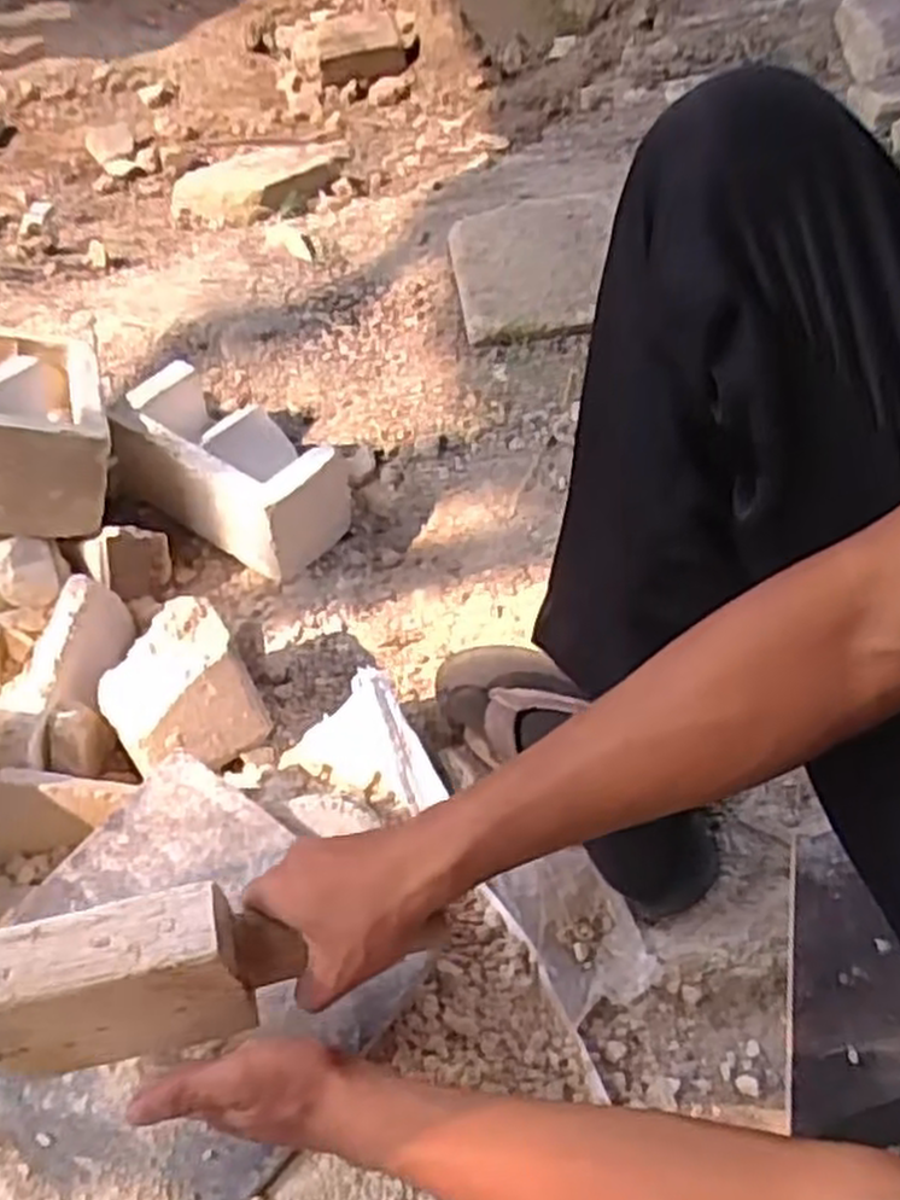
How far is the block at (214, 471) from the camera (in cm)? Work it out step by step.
Edges: (113, 402), (338, 541)
Actual span ≈ 24.7 cm
Span in pixels = sqrt((338 - 113)^2 + (541 - 402)^2) = 264 px
Focal length ≈ 950 px
Distance = focal length * actual span / span in pixels = 950 * 24.7 / 264 = 88.9 cm
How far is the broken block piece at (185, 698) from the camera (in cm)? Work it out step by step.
Edges: (166, 602), (254, 748)
Actual span ≈ 13.2 cm
Span in pixels = sqrt((254 - 166)^2 + (748 - 602)^2) = 170 px
Distance = focal length * actual span / span in pixels = 950 * 13.2 / 170 = 73.8 cm
